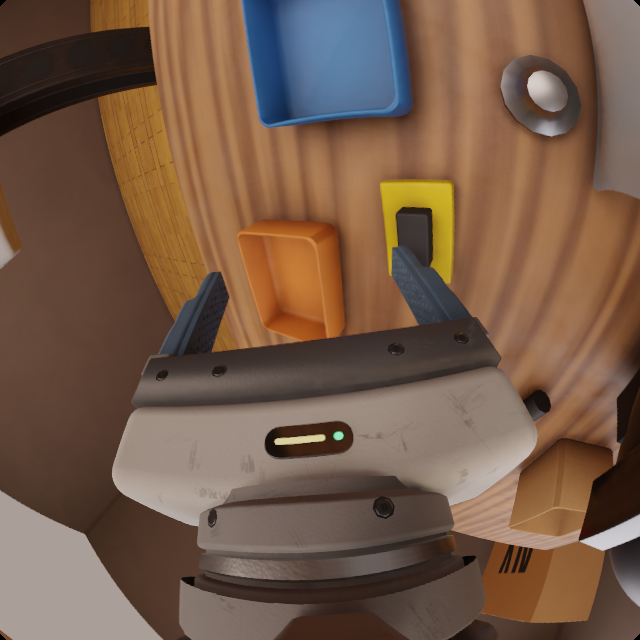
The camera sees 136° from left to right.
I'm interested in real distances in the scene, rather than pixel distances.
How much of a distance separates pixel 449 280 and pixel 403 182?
0.08 m

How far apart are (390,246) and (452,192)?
0.06m

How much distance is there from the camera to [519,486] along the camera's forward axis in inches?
9.96

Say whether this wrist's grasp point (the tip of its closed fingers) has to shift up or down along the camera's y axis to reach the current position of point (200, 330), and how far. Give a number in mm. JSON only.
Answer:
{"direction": "down", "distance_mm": 34}

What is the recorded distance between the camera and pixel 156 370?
7.5cm

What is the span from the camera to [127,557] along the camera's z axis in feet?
4.66

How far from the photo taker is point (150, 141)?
108.3 centimetres

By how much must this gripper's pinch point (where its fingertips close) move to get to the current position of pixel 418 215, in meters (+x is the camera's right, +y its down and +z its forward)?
(0.069, -0.035, -0.010)

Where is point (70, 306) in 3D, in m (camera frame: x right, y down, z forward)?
(-1.929, -0.104, 1.457)

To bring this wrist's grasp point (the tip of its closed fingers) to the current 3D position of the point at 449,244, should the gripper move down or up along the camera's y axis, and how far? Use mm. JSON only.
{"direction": "up", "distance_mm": 22}

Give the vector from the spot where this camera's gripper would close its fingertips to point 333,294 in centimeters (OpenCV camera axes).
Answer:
(2.0, 0.7, 8.1)

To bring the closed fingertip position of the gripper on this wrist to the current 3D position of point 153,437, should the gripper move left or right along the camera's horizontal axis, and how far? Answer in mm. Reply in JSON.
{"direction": "left", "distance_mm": 35}

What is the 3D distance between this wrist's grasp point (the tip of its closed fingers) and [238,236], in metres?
0.11

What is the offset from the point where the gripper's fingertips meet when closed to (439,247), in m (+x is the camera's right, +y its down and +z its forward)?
(0.091, -0.021, 0.010)

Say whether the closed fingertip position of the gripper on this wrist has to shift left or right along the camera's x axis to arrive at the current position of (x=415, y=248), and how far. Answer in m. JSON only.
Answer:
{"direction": "right", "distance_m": 0.070}

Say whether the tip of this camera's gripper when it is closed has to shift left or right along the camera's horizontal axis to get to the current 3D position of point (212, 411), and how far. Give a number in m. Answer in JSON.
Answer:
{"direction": "left", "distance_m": 0.019}

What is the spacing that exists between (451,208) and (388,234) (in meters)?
0.05

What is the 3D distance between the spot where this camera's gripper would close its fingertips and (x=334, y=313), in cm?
9.8

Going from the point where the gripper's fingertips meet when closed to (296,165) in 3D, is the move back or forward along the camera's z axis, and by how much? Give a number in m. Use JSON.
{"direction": "forward", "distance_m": 0.041}

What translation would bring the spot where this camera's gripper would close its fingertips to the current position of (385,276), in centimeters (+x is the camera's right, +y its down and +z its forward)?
(6.4, -0.8, 6.6)
